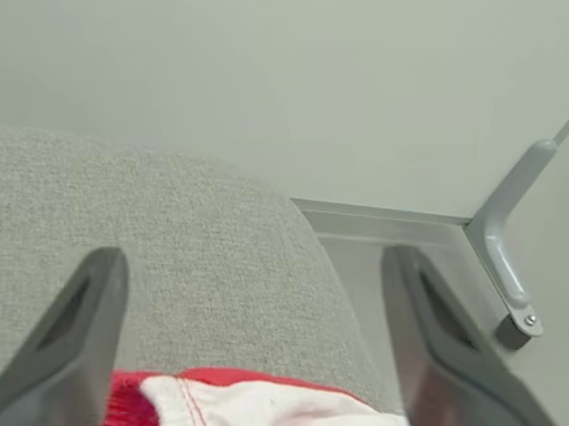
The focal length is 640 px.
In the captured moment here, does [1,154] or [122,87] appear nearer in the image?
[1,154]

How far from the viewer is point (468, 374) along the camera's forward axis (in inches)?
3.24

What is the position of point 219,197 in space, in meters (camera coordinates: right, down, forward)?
(-0.040, -0.009, 0.396)

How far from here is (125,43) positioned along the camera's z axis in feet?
2.168

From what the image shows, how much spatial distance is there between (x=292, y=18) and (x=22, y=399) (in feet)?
2.186

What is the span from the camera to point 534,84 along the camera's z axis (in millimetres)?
861

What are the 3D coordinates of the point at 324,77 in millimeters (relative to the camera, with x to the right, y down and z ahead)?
(48, -160, 764)

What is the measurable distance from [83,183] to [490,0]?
0.574 m

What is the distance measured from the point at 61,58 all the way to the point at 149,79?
3.85 inches

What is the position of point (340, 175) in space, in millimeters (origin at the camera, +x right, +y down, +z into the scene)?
(77, -51, 892)

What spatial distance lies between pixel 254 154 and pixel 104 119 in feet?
0.656

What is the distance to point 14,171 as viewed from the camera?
1.101 ft

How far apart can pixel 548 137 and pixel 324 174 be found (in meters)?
0.317

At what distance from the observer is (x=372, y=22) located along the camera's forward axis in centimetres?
72.8

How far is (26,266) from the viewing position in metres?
0.290

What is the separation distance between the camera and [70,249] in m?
0.310

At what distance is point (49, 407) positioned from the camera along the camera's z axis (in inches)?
2.96

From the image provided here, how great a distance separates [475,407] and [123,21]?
0.631 meters

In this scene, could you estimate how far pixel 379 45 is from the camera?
2.474 feet
